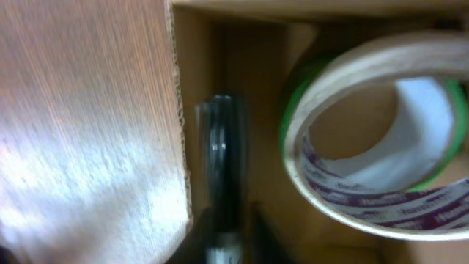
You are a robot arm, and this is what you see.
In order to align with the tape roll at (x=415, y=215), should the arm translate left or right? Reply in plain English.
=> Right, judging by the image.
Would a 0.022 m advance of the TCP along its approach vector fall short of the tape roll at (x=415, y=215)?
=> No
